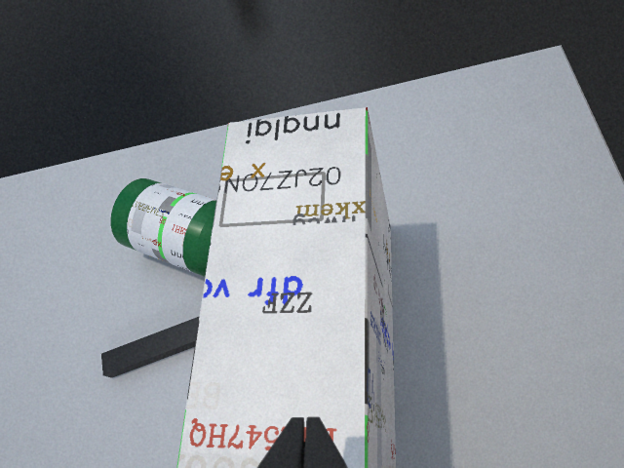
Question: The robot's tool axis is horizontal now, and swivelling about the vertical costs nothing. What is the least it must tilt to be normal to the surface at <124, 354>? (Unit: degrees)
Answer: 90

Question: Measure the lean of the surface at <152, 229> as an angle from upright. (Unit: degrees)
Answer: 59

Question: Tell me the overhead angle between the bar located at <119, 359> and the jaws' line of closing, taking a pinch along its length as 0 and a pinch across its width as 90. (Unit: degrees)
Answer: 16

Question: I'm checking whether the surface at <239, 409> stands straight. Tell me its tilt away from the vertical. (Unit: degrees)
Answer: 90

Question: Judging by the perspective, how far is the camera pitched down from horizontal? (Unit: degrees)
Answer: 61

